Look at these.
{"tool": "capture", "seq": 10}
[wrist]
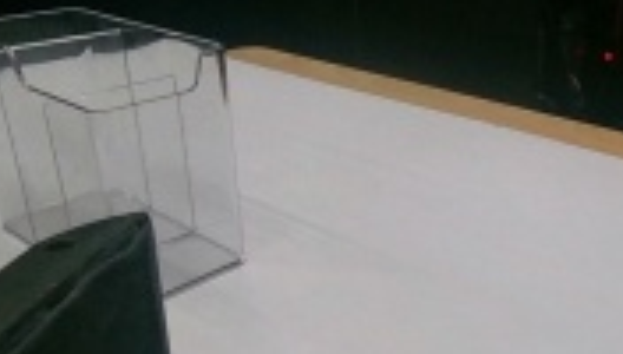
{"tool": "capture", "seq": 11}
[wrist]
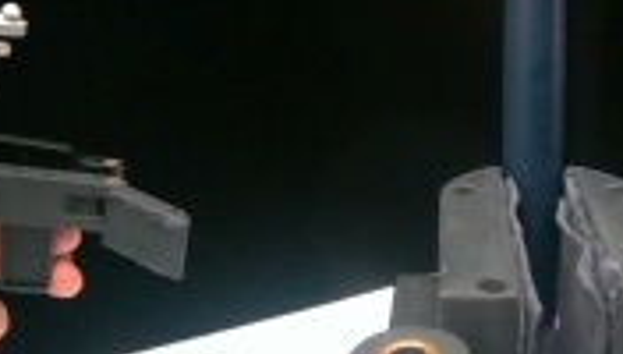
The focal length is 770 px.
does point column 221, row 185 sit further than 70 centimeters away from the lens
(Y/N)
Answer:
Y.
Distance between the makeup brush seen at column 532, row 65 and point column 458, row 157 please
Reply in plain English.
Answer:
The actual distance between the makeup brush seen at column 532, row 65 and point column 458, row 157 is close to 108.2 centimeters.
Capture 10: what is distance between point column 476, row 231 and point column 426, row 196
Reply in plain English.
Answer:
The real-world distance between point column 476, row 231 and point column 426, row 196 is approximately 5.0 centimeters.
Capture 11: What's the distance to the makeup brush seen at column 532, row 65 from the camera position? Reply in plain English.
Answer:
From where the picture was taken, the makeup brush seen at column 532, row 65 is about 8.3 centimeters away.
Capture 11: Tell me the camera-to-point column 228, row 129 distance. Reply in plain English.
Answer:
The camera is separated from point column 228, row 129 by 105.1 centimeters.
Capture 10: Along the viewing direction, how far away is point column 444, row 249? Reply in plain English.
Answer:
Looking through the camera, point column 444, row 249 is about 36.8 centimeters away.
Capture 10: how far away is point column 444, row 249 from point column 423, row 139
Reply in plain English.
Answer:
The distance of point column 423, row 139 from point column 444, row 249 is about 15.7 centimeters.
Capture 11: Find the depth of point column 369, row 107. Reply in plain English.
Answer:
The estimated depth of point column 369, row 107 from the camera is 109.1 centimeters.
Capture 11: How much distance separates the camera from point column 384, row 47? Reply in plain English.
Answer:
The camera is separated from point column 384, row 47 by 107.5 centimeters.
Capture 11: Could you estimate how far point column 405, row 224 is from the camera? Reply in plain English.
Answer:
Point column 405, row 224 has a depth from the camera of 115.4 centimeters.
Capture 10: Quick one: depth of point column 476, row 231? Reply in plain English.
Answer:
The z-distance from the camera to point column 476, row 231 is 38.4 centimeters.
